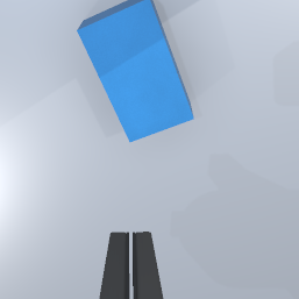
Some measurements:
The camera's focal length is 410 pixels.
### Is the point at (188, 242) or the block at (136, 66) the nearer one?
The block at (136, 66).

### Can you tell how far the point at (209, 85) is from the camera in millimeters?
Approx. 274 millimetres.

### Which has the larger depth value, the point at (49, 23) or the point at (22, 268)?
The point at (22, 268).

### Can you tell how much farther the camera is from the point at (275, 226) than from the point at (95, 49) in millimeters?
Approx. 92 millimetres.

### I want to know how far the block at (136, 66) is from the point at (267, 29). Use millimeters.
Approx. 83 millimetres.

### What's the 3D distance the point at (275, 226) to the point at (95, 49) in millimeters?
Approx. 197 millimetres.

